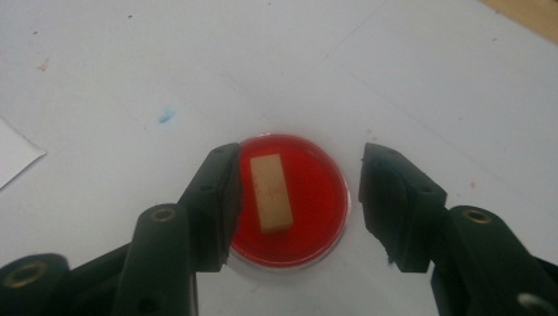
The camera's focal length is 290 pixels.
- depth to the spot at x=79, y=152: 17 centimeters
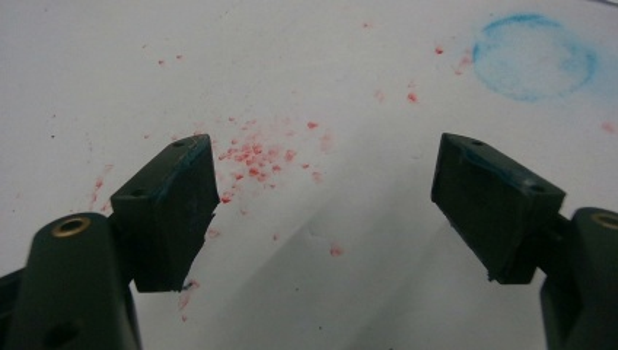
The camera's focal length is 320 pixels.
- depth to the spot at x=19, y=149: 18 centimeters
